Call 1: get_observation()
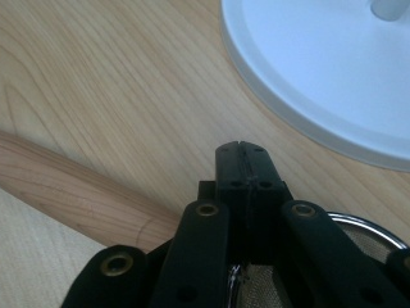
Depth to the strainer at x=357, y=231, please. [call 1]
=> 4.0 inches.
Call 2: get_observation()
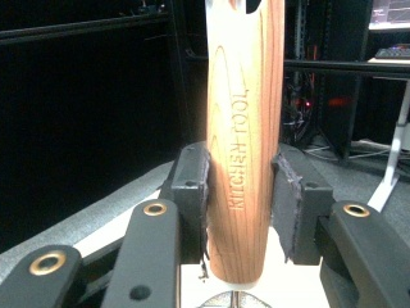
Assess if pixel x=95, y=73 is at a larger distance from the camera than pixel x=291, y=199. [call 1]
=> Yes.
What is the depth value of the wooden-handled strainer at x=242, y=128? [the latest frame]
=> 3.6 inches.
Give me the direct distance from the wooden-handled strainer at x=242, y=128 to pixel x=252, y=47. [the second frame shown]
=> 1.0 inches.
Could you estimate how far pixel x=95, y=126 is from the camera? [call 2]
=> 57.3 inches.
